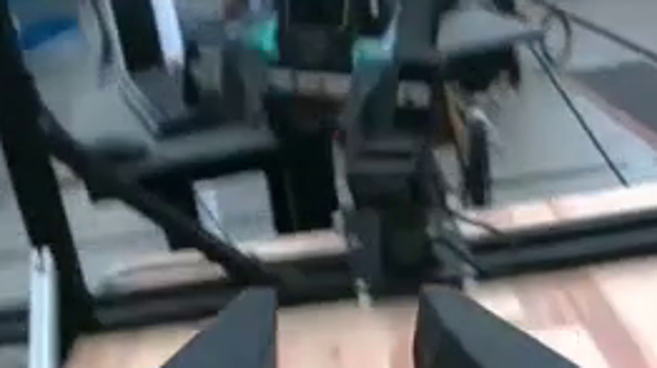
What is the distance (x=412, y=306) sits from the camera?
0.844m

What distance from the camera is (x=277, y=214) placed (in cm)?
129.7

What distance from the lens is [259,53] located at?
1.932 feet

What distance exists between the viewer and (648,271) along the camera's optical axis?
837 mm

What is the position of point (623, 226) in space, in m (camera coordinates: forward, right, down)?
(0.905, 0.317, 0.046)

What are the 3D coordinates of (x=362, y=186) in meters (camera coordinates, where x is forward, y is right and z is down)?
(0.825, 0.032, 0.002)

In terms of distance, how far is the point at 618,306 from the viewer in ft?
2.563

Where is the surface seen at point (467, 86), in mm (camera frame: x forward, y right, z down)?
(1334, 221, -158)

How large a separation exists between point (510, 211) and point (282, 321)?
1.054ft

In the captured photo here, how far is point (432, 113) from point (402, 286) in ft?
0.990

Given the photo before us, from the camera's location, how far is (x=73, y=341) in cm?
87.7

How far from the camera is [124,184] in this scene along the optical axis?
0.836 metres

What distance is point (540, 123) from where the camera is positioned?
387.0cm

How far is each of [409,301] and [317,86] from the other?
1.078 feet

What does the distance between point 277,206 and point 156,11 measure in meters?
0.989

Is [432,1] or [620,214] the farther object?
[620,214]

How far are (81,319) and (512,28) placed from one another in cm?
83.4

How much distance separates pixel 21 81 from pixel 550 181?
8.876ft

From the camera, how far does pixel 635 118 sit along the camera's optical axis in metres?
3.747
